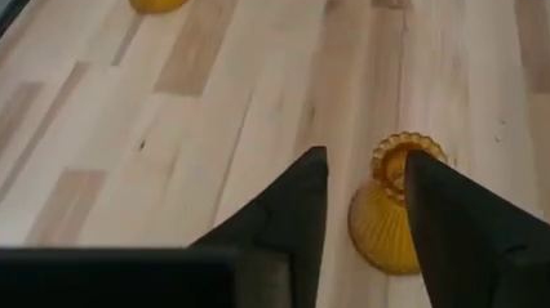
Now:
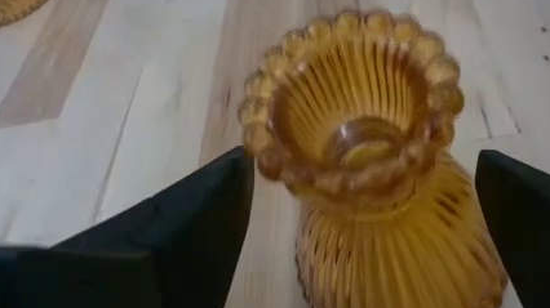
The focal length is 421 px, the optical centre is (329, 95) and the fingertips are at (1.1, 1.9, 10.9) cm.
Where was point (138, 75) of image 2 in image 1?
[255, 80]
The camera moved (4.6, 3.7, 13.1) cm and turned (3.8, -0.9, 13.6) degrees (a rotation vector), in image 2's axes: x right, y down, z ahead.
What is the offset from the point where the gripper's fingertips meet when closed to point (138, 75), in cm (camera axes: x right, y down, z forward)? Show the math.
In image 1: (255, 80)
Lens distortion: small
With the camera's turn undone = (255, 80) rotated by (-3.8, 0.9, -13.6) degrees = (264, 125)
Disparity in x = 264 − 138 = 126 px
Pixels from centre = 264 − 329 = -65 px
Depth = (focal length × move right − pixels from centre × move ahead) ÷ disparity = (421 × 4.6 − (-65) × 13.1) ÷ 126 = (1936.6 − (-851.5)) ÷ 126 = 2788.1 ÷ 126 = 22.1 cm
Right of the camera = (x − centre x) × depth ÷ focal length = (138 − 329) × 22.1 ÷ 421 = -10.0 cm
Down from the camera = (y − centre y) × depth ÷ focal length = (75 − 95) × 22.1 ÷ 421 = -1.0 cm
From the fingertips = (right, down, depth) − fingertips = (-10.0, -1.0, 22.1) − (1.1, 1.9, 10.9) = (-11.1, -2.9, 11.2) cm
Between the fingers? no
